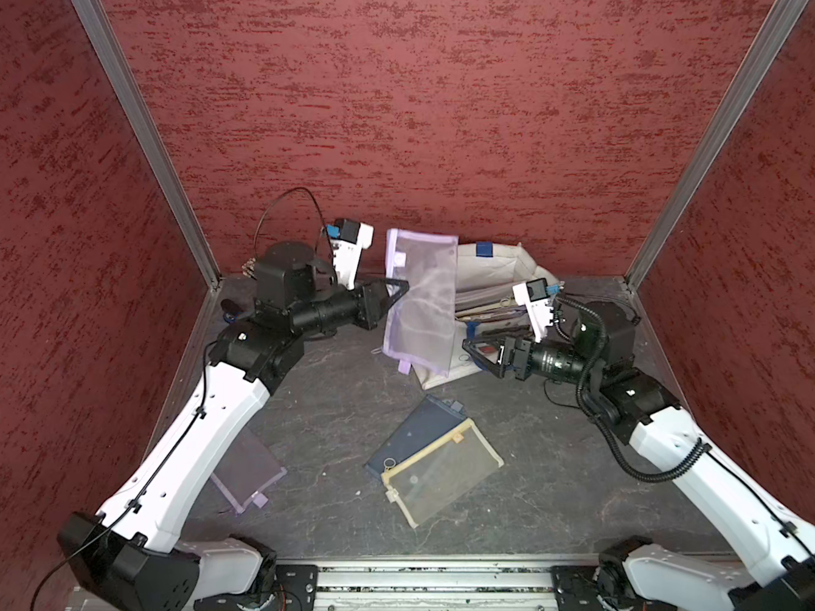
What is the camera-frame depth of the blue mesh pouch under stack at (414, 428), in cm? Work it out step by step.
Opposite edges: (369, 455), (458, 400)
Real size ≈ 22.7 cm
Size in pixels = √((458 - 369)² + (455 - 400)²) = 105 px
Focal length ≈ 440 px
Distance = focal length × real size / size in pixels = 440 × 22.7 / 105 = 95.1 cm
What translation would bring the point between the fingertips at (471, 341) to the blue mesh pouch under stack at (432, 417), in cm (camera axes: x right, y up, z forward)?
-4.6, -17.9, 25.3
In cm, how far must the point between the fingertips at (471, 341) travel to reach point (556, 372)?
14.1
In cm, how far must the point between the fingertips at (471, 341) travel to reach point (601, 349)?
21.0
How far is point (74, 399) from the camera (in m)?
0.745
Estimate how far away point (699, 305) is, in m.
1.007
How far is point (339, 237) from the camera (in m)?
0.581
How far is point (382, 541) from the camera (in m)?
0.808
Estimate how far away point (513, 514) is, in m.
0.841
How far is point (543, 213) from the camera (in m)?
1.101
